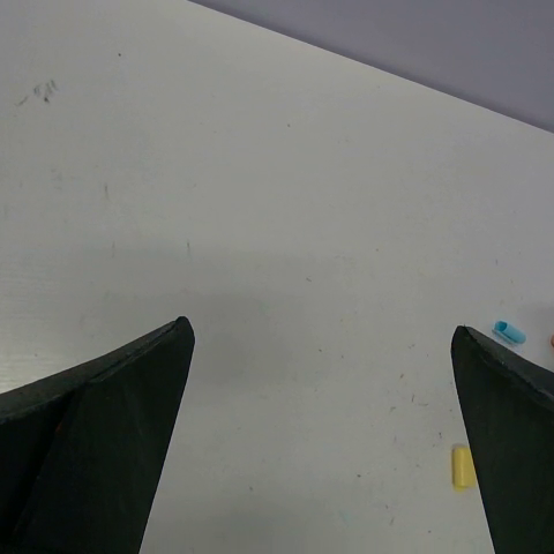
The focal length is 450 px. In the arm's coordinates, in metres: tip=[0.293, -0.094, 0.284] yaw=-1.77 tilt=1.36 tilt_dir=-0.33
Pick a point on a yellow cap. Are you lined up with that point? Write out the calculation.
Yellow cap: at (463, 468)
Going straight down, the gripper lands at: (158, 425)
Offset right in the picture ≈ 0.320 m
Offset up in the picture ≈ -0.021 m
Picture right, in the arm's axes = (cos(yaw), sin(yaw)) = (cos(-1.77), sin(-1.77)) = (-0.198, -0.980)
Picture up, in the arm's axes = (-sin(yaw), cos(yaw)) = (0.980, -0.198)
Move = offset right × picture right + offset up × picture up = 0.320 × (-0.198, -0.980) + (-0.021) × (0.980, -0.198) = (-0.084, -0.309) m
New position = tip + move = (0.293, -0.094) + (-0.084, -0.309) = (0.209, -0.403) m
Length of the move = √((-0.084)² + (-0.309)²) = 0.320 m
Lined up (within 0.02 m)? 0.320 ≥ 0.02, so no
